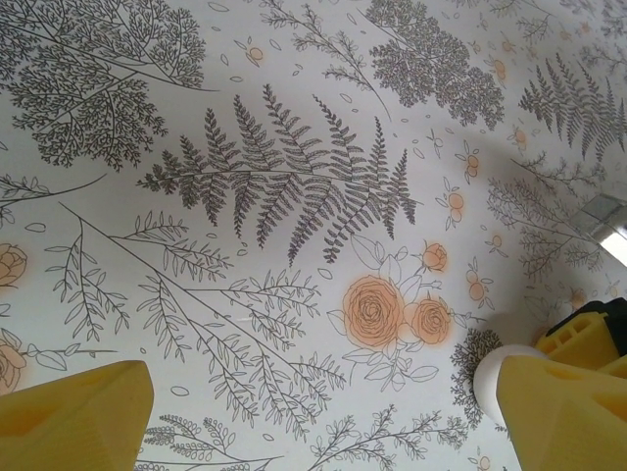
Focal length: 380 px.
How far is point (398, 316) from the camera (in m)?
0.222
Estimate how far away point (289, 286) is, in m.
0.199
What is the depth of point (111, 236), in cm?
16.9
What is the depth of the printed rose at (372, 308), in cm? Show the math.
Real size ≈ 4.1 cm
Edge pixels: (370, 276), (375, 349)
Size in pixels = √((375 − 370)² + (349 − 276)²) = 73 px
Distance = focal length × real size ÷ size in pixels = 380 × 4.1 ÷ 73 = 21.3 cm
